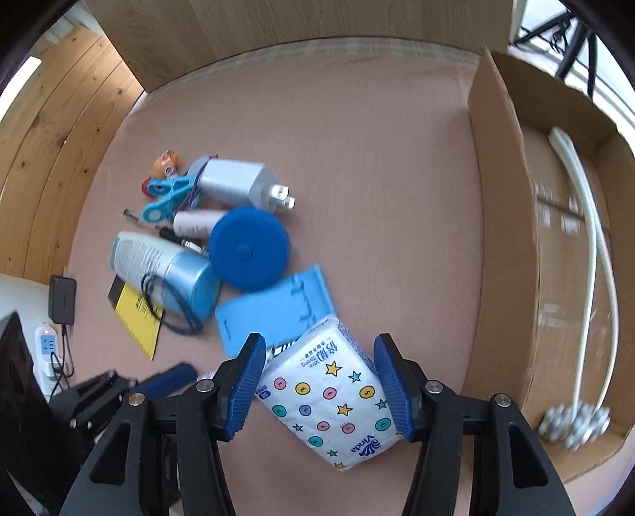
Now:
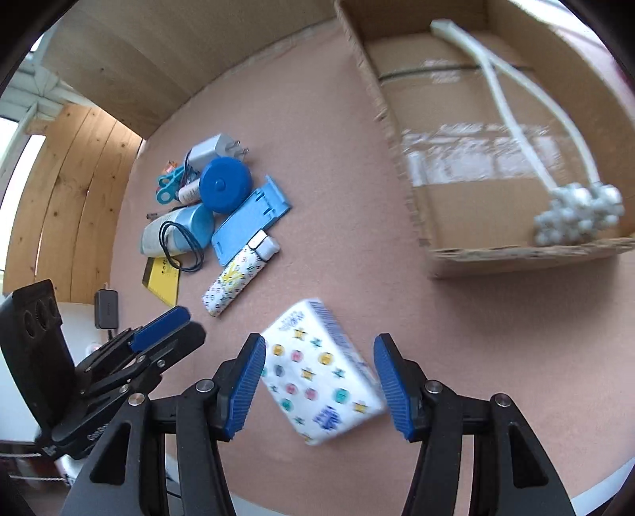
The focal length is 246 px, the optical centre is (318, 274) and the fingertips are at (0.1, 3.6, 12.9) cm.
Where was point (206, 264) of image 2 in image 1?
[204, 335]
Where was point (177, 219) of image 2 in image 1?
[171, 276]
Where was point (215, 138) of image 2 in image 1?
[252, 169]
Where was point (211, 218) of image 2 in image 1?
[218, 280]
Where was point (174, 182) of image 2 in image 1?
[171, 200]
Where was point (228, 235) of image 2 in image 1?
[242, 320]
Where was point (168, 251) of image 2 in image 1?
[150, 299]
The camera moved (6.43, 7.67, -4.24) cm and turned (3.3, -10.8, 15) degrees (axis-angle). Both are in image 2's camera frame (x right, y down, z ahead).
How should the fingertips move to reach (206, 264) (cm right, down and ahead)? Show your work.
Same point in image 1: (204, 335)
Lens distortion: too large to triangulate
Estimated depth ≈ 20.6 cm
Right of the camera ≈ -10.2 cm
Down from the camera ≈ -0.9 cm
Offset = (right, down, depth) − fingertips = (-10.2, -0.9, 20.6) − (0.1, 3.6, 12.9) = (-10.3, -4.5, 7.7) cm
Between the fingers? no
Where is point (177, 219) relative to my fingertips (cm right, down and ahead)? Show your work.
Same point in image 1: (171, 276)
Lens distortion: too large to triangulate
Estimated depth ≈ 19.1 cm
Right of the camera ≈ -12.7 cm
Down from the camera ≈ -5.0 cm
Offset = (right, down, depth) − fingertips = (-12.7, -5.0, 19.1) − (0.1, 3.6, 12.9) = (-12.8, -8.6, 6.2) cm
Between the fingers? no
